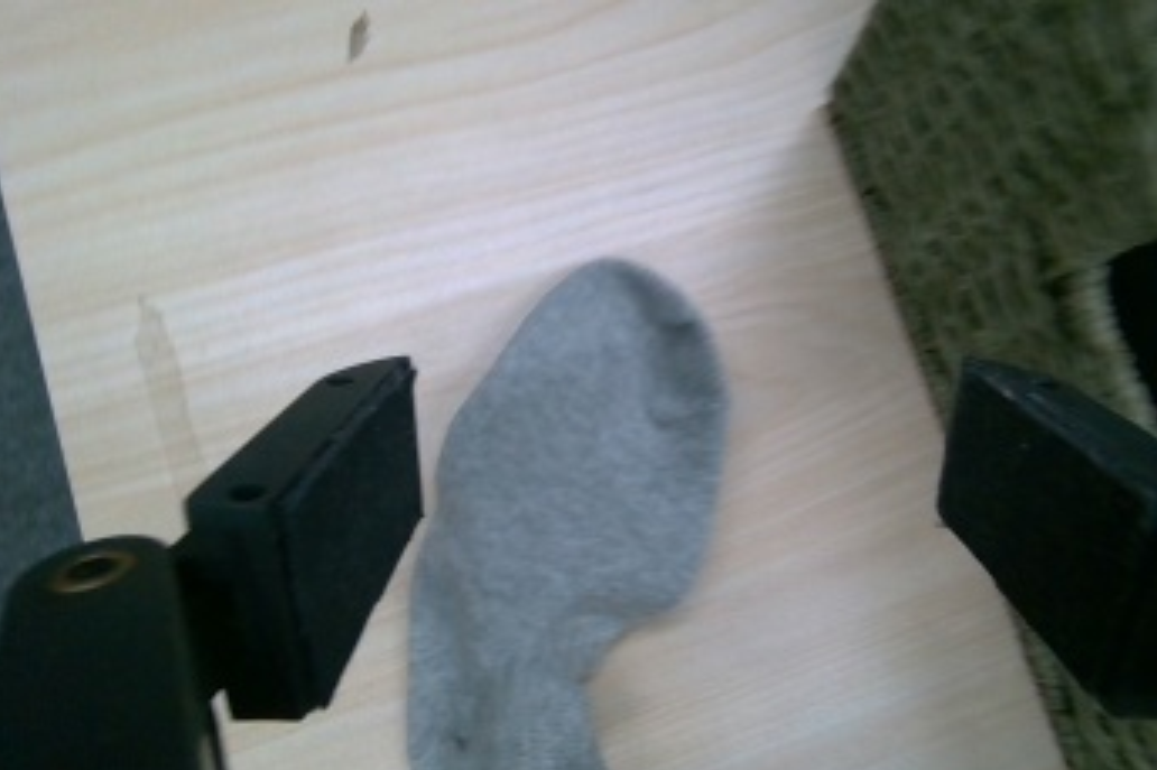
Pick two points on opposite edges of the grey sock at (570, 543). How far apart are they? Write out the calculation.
Actual span ~ 7.4 cm
Endpoints: (439, 514), (695, 571)
Span in pixels = sqrt((695 - 439)**2 + (571 - 514)**2) = 262 px
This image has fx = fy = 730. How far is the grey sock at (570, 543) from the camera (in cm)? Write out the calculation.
Depth = focal length * actual span / span in pixels = 730 * 7.4 / 262 = 20.6 cm
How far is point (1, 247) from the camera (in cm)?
84.6
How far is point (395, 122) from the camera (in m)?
0.22
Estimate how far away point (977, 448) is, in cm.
9.7
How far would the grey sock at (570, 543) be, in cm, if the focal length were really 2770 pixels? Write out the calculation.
Depth = focal length * actual span / span in pixels = 2770 * 7.4 / 262 = 78.2 cm
